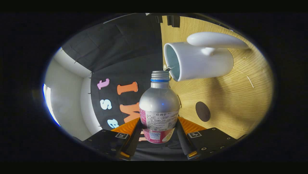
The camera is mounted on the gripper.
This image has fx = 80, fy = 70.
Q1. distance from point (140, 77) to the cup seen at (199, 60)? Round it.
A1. about 91 cm

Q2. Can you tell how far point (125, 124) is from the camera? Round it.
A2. about 11 cm

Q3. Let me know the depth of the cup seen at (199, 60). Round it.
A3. about 8 cm

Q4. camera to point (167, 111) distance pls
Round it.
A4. about 10 cm

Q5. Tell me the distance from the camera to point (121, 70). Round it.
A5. about 96 cm

